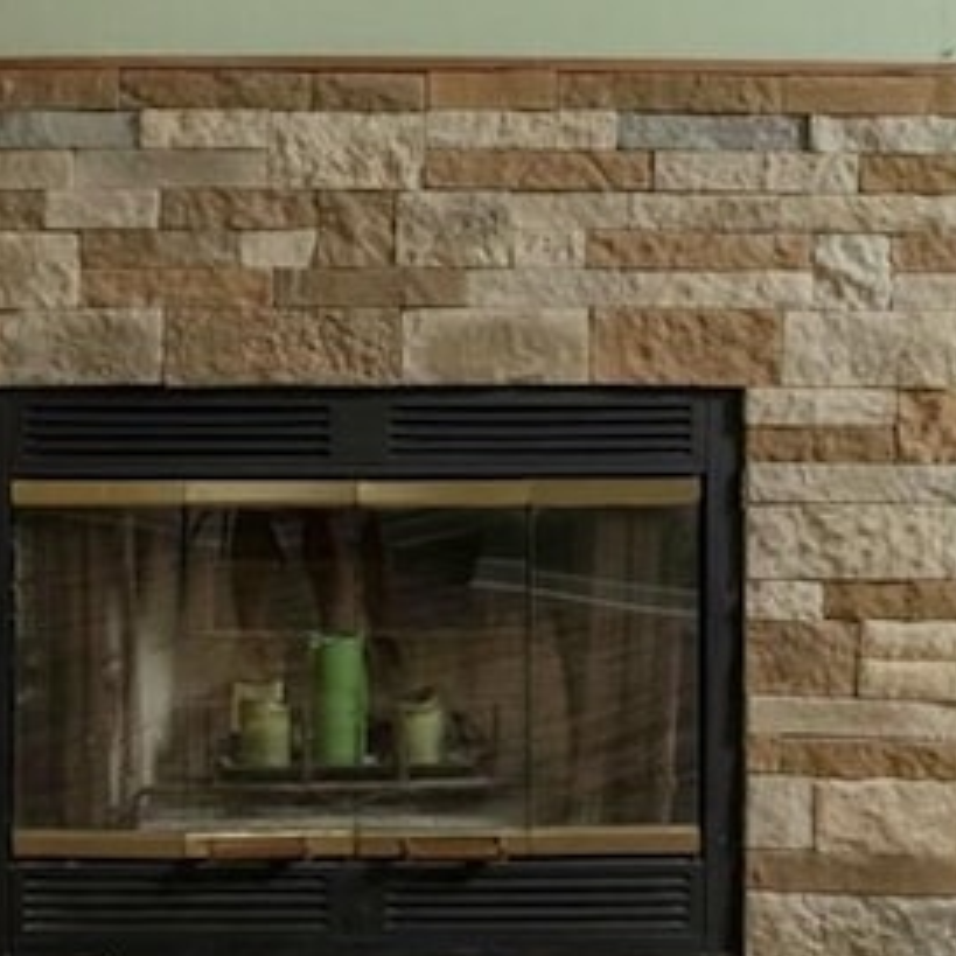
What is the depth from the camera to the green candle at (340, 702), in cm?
243.0
